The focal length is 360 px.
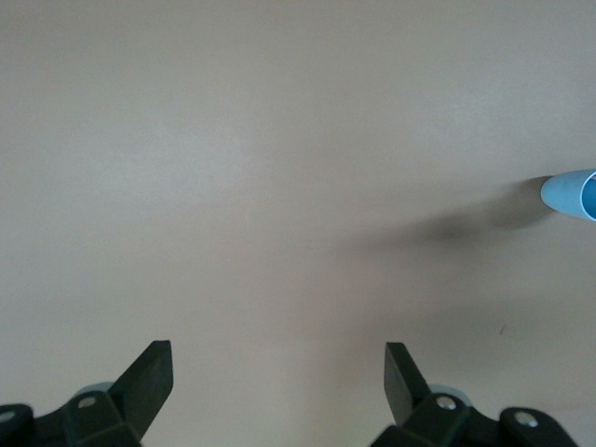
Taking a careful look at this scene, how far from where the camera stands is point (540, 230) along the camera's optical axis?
612 mm

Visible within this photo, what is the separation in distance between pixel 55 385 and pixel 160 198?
40.2 cm

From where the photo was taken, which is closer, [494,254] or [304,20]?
[304,20]

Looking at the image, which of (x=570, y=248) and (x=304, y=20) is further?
(x=570, y=248)

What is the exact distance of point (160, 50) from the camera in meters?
0.570

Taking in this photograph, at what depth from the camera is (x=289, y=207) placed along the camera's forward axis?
0.606m

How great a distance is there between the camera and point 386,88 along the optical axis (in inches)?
22.75

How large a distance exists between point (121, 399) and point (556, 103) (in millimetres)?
711

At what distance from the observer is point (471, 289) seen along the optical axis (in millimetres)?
627

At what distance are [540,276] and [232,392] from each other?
0.585 metres

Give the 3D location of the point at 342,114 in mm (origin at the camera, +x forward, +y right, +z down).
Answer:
(584, 67, -184)

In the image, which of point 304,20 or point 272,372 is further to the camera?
point 272,372

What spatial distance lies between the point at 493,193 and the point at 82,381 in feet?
2.622

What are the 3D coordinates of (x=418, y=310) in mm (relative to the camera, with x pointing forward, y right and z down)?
(633, 207, 146)

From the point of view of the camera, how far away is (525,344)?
641 millimetres

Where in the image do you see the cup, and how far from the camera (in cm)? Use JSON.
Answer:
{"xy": [570, 195], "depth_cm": 52.8}

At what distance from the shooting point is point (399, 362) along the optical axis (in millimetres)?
131

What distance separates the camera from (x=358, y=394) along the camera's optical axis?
65.6 cm
